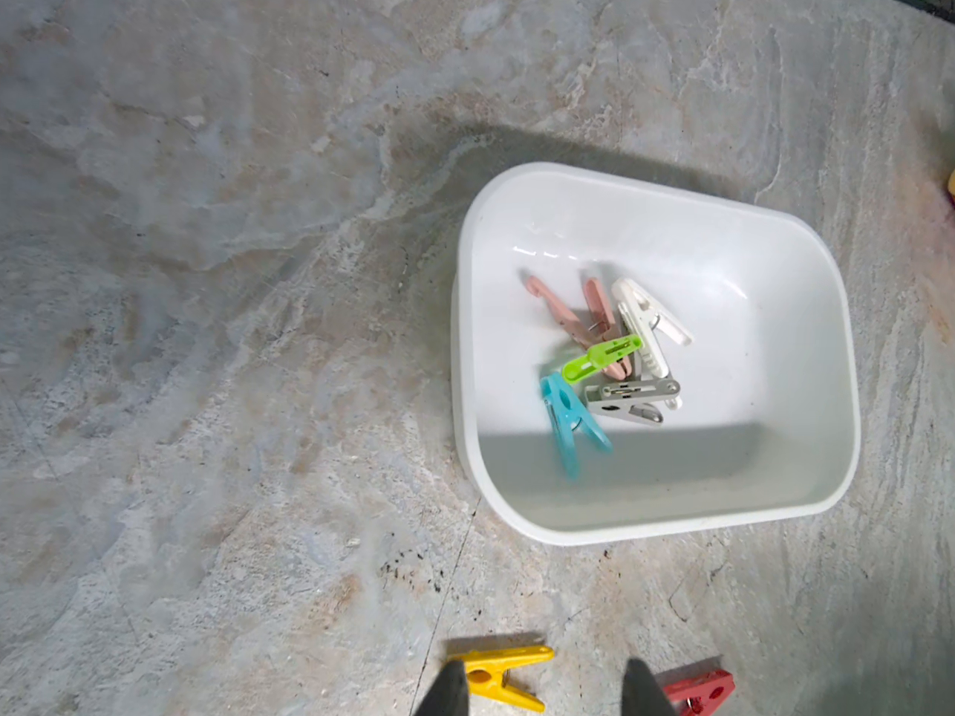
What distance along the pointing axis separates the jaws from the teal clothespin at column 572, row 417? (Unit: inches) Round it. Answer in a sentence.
The along-axis distance from the fingertips to the teal clothespin at column 572, row 417 works out to 7 inches.

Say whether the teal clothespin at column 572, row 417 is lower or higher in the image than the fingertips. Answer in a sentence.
The teal clothespin at column 572, row 417 is higher in the image.

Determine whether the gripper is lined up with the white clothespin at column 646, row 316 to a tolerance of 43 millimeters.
No

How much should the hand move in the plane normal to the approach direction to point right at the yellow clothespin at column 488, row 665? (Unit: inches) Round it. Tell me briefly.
It's 1 inch to the left and 5 inches down.

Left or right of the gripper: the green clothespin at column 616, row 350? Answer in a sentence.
Relative to the gripper, the green clothespin at column 616, row 350 is on the right.

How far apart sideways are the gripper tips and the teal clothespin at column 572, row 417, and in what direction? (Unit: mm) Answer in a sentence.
To be in line with the teal clothespin at column 572, row 417, the fingertips should slide 15 millimeters to the right.

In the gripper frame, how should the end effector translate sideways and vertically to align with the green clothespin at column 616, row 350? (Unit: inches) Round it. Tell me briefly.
Go 2 inches to the right and 1 inch down.

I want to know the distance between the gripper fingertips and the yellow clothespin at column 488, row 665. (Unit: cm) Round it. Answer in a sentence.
The separation between the fingertips and the yellow clothespin at column 488, row 665 measures 18 centimeters.

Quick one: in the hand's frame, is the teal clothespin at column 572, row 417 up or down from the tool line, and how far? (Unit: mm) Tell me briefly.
You'd move 53 millimeters down.

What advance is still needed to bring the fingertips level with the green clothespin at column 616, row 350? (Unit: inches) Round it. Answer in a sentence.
The approach-axis offset between the TCP and the green clothespin at column 616, row 350 is 8 inches.

